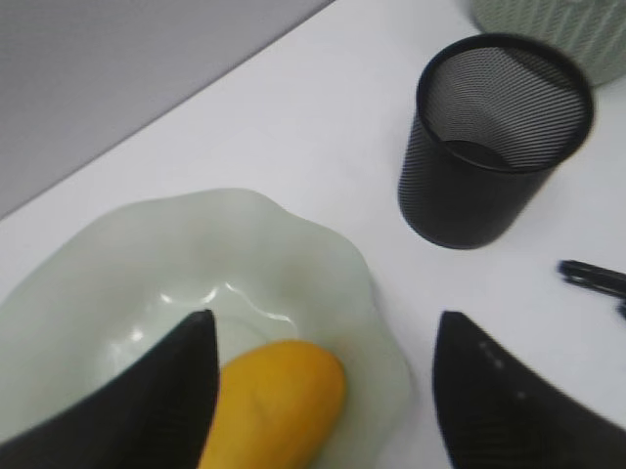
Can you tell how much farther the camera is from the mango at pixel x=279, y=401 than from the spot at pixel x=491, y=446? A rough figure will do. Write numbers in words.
One hundred thirty-nine millimetres.
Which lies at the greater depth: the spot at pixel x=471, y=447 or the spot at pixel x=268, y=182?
The spot at pixel x=268, y=182.
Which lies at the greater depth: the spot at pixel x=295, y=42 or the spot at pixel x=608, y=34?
The spot at pixel x=295, y=42.
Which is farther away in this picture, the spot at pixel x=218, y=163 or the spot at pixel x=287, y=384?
The spot at pixel x=218, y=163.
